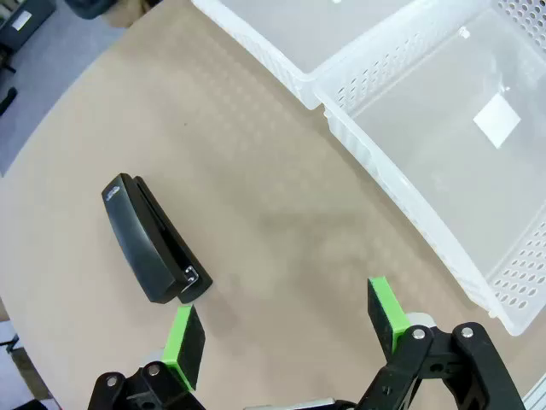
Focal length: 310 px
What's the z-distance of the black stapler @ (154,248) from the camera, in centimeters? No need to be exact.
21cm from the camera.

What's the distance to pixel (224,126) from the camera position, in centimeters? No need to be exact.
That's 26cm.

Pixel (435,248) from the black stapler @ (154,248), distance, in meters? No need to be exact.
I'd say 0.20m.

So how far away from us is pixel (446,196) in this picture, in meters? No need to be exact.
I'd say 0.23m.

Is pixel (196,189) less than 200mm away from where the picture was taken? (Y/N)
N

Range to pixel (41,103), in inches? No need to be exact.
Its depth is about 57in.

